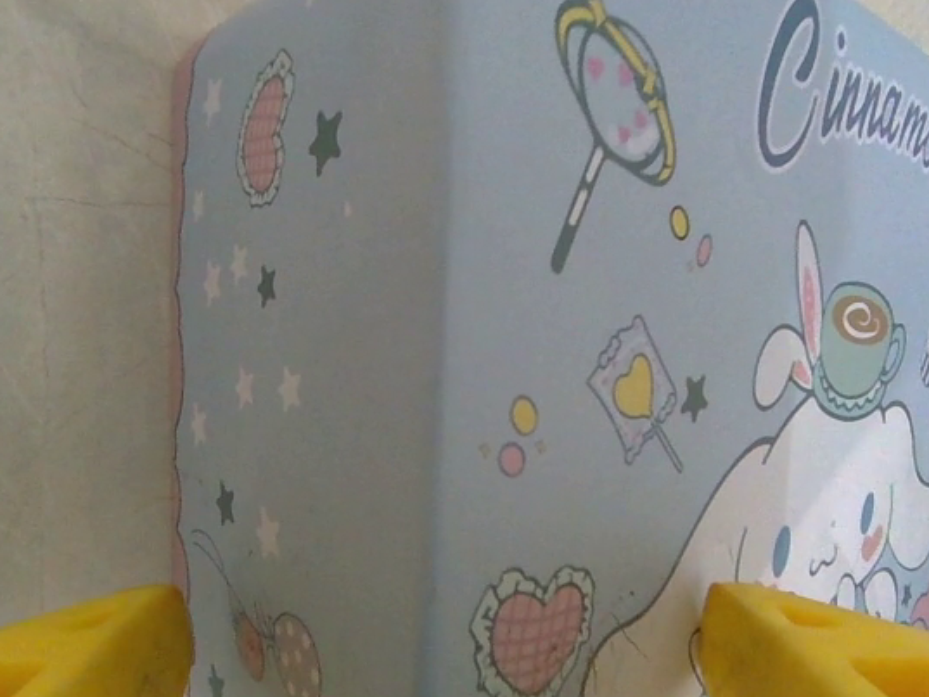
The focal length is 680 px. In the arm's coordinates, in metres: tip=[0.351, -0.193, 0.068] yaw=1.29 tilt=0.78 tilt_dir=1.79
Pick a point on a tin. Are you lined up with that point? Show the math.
Tin: at (585, 294)
Going straight down, the gripper lands at: (442, 622)
Error right in the image ≈ 0.000 m
Error up in the image ≈ 0.045 m
Image right, in the arm's axes = (cos(yaw), sin(yaw)) = (cos(1.29), sin(1.29)) = (0.277, 0.961)
Image up, in the arm's axes = (-sin(yaw), cos(yaw)) = (-0.961, 0.277)
Move = error right × image right + error up × image up = 0.000 × (0.277, 0.961) + 0.045 × (-0.961, 0.277) = (-0.043, 0.012) m
Target = tip + move = (0.351, -0.193) + (-0.043, 0.012) = (0.308, -0.181) m
Distance to move = √((-0.043)² + 0.012²) = 0.045 m
Lined up (within 0.02 m)? 0.045 ≥ 0.02, so no
